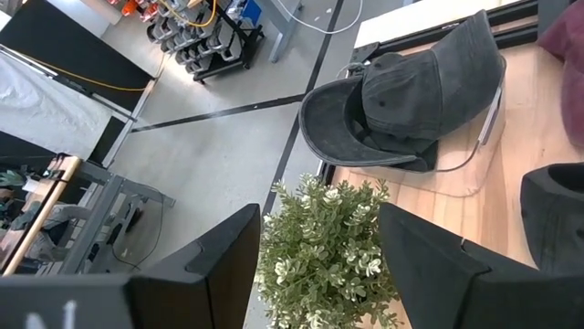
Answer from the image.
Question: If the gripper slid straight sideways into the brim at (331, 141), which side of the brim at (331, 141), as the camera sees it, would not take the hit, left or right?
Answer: Right.

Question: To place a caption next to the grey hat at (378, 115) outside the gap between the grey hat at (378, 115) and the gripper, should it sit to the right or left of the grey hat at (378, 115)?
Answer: Right.

